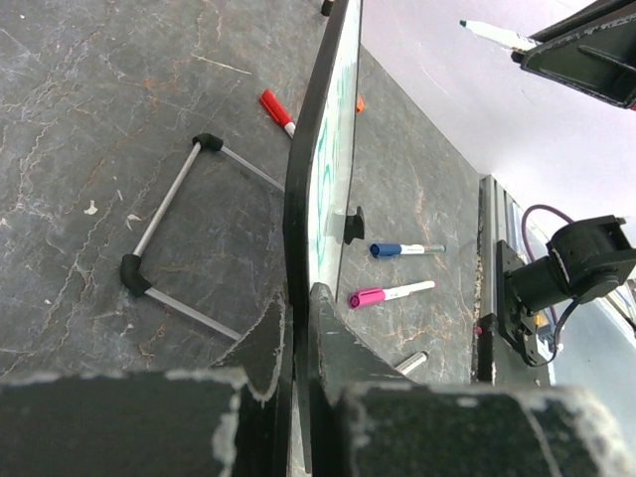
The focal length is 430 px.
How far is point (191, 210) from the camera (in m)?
0.31
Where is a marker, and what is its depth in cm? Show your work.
Location: (508, 39)
Edges: (461, 20), (532, 48)
Size in pixels = √((532 - 461)² + (48 - 20)²) = 76 px
True size ≈ 5.4 cm
Depth = focal length × true size / size in pixels = 430 × 5.4 / 76 = 30.6 cm
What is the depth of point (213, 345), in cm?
26.5
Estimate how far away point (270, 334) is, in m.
0.10
